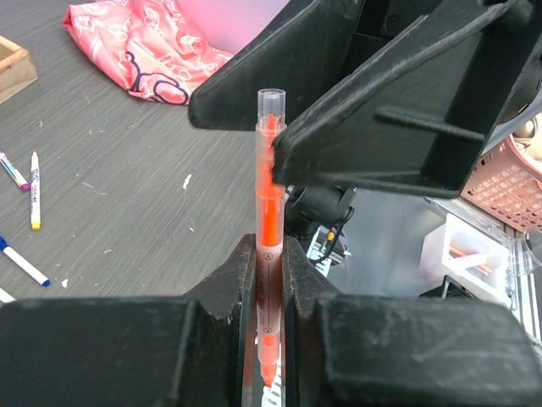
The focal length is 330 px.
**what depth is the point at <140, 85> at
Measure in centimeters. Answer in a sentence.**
Relative to the camera, the point at <140, 85> sits at a depth of 60.2 cm.

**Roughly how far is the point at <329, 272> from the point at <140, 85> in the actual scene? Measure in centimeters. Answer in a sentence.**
From the point at <329, 272> to the point at <140, 85> it is 47.8 cm.

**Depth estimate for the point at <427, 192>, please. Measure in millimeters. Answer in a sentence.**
In this image, the depth of the point at <427, 192> is roughly 120 mm.

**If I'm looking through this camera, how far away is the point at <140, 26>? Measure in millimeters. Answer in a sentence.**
The point at <140, 26> appears at a camera distance of 634 mm.

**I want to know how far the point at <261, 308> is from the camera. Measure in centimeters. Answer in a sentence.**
The range from the camera to the point at <261, 308> is 13.1 cm.

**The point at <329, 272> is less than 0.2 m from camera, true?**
no

